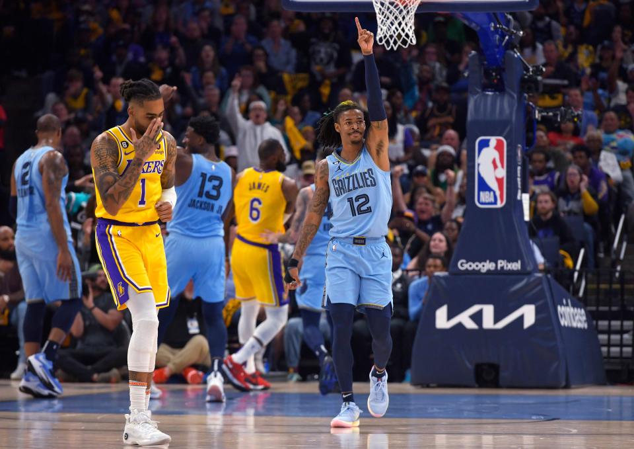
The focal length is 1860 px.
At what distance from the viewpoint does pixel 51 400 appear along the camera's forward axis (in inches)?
688

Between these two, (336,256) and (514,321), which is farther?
(514,321)

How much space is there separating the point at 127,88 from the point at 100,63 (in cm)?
2305

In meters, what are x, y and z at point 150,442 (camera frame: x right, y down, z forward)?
(-0.99, 1.30, 11.12)

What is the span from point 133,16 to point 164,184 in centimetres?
2399

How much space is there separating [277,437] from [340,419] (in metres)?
1.20

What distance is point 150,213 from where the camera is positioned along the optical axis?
1242 centimetres

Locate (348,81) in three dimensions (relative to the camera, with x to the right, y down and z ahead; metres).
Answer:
(0.57, -2.59, 33.55)

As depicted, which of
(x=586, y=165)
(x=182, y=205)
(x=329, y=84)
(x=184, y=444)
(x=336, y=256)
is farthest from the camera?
(x=329, y=84)

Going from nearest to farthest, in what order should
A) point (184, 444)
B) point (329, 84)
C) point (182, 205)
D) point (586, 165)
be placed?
point (184, 444) → point (182, 205) → point (586, 165) → point (329, 84)

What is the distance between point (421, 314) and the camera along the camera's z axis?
22.3 meters

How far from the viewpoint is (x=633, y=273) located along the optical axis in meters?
22.7

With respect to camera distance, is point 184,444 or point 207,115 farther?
point 207,115

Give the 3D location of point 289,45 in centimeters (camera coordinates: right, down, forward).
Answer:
(-51, -335, 3480)

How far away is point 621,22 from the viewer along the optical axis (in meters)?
33.0

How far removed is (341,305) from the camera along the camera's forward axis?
13.4m

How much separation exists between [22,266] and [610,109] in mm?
13078

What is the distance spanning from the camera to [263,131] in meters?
30.1

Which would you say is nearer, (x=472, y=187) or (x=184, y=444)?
(x=184, y=444)

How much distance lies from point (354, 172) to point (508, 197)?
6220 millimetres

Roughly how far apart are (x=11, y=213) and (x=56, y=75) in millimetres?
15918

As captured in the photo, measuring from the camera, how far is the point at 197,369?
75.1 feet

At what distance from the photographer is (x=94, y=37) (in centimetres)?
3633
